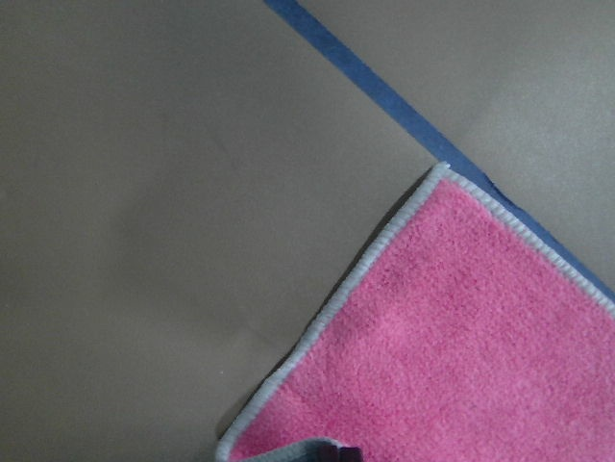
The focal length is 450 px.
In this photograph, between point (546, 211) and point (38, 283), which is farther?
point (546, 211)

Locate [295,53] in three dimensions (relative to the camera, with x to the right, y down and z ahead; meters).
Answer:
(-0.006, -0.080, 0.198)

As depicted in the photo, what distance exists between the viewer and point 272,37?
197mm

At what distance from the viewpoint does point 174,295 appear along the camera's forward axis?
0.190 metres

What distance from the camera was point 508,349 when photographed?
204mm

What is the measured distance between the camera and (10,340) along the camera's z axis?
0.182m

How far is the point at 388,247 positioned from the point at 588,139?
11.2 centimetres

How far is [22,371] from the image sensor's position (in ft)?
0.598

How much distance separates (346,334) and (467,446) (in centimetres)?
7.5

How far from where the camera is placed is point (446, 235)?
20.2 cm

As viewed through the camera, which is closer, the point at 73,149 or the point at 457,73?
the point at 73,149

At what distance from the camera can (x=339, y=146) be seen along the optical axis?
7.86 inches

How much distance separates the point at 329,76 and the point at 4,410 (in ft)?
0.643

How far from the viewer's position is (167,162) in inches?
7.51

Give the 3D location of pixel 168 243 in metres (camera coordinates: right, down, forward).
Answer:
(-0.059, 0.004, 0.190)

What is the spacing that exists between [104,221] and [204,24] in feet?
0.311

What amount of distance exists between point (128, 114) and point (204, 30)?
0.049 metres

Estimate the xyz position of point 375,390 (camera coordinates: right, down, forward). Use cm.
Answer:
(2.9, 6.8, 19.6)

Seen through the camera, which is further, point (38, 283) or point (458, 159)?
point (458, 159)

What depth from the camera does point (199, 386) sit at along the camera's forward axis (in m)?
0.191

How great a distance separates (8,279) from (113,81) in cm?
9.3
